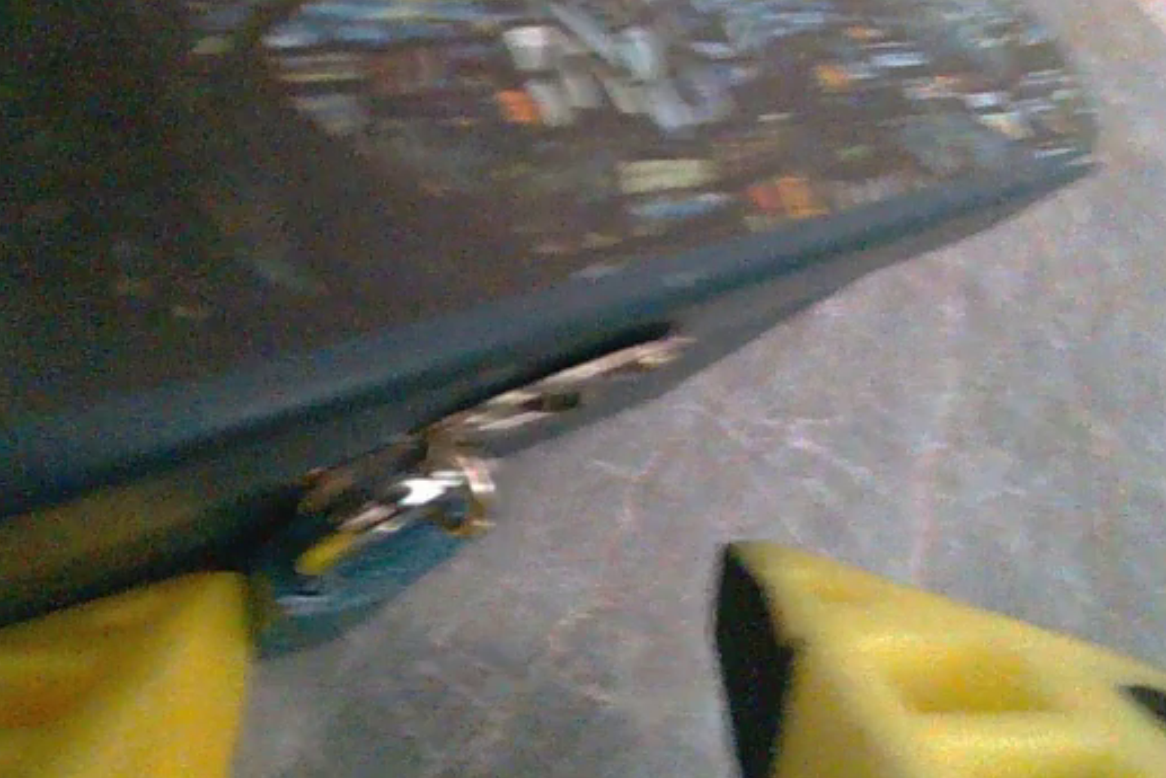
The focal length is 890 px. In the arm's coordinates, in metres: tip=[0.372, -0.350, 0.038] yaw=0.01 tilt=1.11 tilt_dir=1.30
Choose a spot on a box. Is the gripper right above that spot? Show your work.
Box: pixel (546, 59)
Spot straight below the gripper: (388, 630)
Error right in the picture ≈ -0.018 m (measured in the arm's xy plane; from this camera angle, the point appears right of the landing spot)
Error up in the picture ≈ 0.028 m
Picture right, in the arm's axes = (cos(yaw), sin(yaw)) = (cos(0.01), sin(0.01)) = (1.000, 0.010)
Picture up, in the arm's axes = (-sin(yaw), cos(yaw)) = (-0.010, 1.000)
Move = error right × picture right + error up × picture up = -0.018 × (1.000, 0.010) + 0.028 × (-0.010, 1.000) = (-0.018, 0.028) m
New position = tip + move = (0.372, -0.350) + (-0.018, 0.028) = (0.354, -0.322) m
Distance to move = √((-0.018)² + 0.028²) = 0.033 m
Lined up (within 0.02 m)? 0.033 ≥ 0.02, so no
